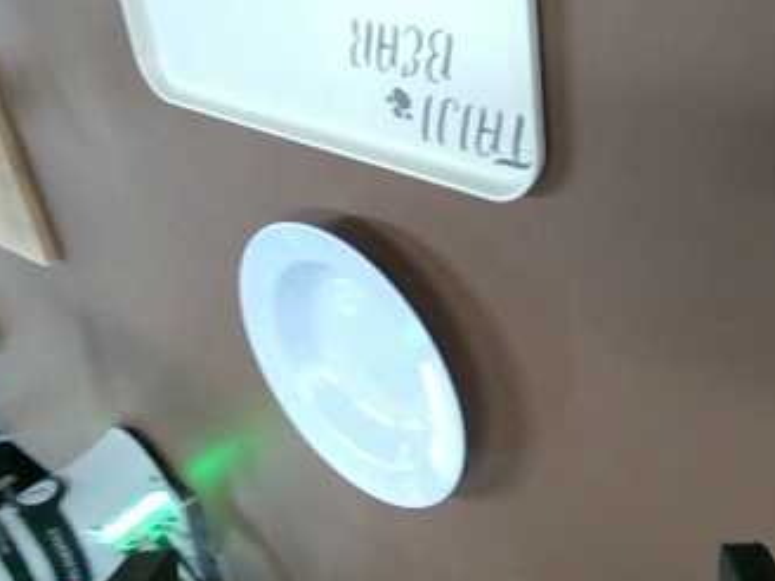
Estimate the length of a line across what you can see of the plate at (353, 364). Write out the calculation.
Real size ≈ 21.6 cm
Edges: (258, 234), (445, 496)
Size in pixels = √((445 - 258)² + (496 - 234)²) = 322 px
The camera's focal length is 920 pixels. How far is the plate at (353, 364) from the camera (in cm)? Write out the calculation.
Depth = focal length × real size / size in pixels = 920 × 21.6 / 322 = 61.7 cm
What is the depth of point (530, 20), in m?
0.433
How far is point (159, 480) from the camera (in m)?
1.038
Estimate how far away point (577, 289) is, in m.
0.493
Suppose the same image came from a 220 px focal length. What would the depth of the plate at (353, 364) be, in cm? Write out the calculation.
Depth = focal length × real size / size in pixels = 220 × 21.6 / 322 = 14.8 cm
